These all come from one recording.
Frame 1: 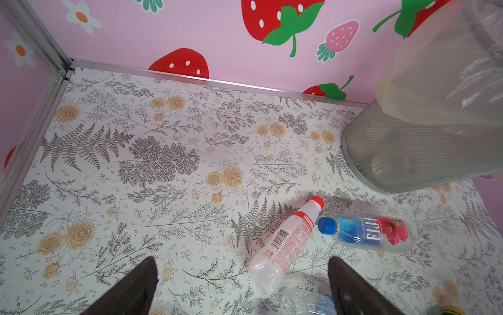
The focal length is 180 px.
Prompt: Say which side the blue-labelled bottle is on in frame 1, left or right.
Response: right

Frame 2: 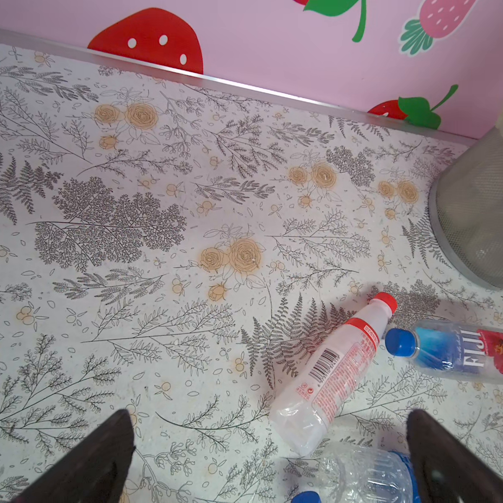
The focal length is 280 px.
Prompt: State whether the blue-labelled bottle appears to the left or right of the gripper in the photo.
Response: right

